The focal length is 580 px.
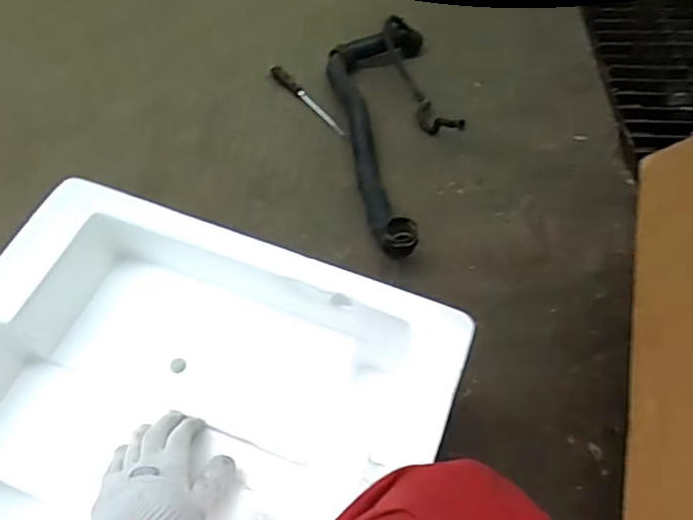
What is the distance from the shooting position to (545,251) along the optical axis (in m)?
0.973

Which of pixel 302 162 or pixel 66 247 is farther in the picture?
pixel 302 162

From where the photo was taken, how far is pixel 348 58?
1231mm

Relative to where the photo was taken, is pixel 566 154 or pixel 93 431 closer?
pixel 93 431

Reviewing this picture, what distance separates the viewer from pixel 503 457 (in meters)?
0.788

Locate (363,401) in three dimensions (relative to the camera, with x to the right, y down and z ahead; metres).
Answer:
(0.022, 0.184, 0.757)

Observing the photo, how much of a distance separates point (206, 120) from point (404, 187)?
1.523 ft

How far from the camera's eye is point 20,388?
720mm

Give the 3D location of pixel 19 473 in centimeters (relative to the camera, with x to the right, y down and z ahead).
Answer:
(-40.8, 26.6, 73.8)

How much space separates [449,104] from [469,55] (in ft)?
0.439

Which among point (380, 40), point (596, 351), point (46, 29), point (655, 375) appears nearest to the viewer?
point (655, 375)

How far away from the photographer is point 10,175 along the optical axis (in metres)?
1.097

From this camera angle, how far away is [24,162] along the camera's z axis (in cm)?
112.5

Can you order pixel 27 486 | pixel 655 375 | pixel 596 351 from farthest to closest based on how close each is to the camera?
pixel 596 351 > pixel 27 486 > pixel 655 375

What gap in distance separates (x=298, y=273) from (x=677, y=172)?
478 millimetres

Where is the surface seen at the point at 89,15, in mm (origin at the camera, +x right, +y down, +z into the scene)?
(-656, -623, 1502)

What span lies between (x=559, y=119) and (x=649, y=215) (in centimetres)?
50.7

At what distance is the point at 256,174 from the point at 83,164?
1.103 ft

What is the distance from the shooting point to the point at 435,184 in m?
1.069

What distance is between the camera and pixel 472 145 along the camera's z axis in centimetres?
111.3

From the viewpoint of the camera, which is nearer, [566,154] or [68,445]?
[68,445]

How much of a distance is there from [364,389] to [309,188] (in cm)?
46.5

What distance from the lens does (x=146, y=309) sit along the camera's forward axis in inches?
32.14
